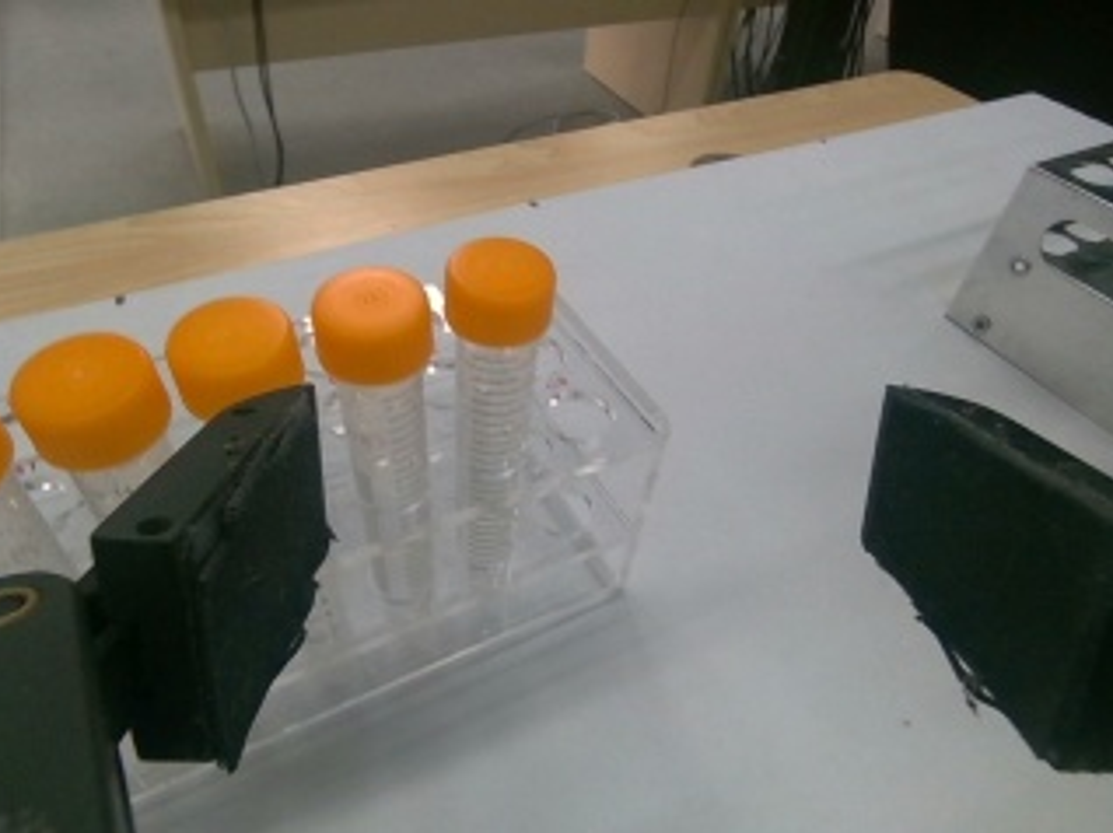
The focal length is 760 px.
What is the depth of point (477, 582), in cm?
19.8
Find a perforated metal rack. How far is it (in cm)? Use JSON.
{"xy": [1107, 295], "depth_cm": 28.0}
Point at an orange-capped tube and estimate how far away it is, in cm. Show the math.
Location: (232, 341)
Edges: (172, 374), (293, 328)
Size in the image = sqrt((293 - 172)^2 + (374 - 328)^2) = 129 px
Actual size ≈ 2.0 cm
Depth = focal length * actual size / size in the image = 760 * 2.0 / 129 = 11.8 cm
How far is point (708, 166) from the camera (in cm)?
42.7
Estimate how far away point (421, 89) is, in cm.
213.0
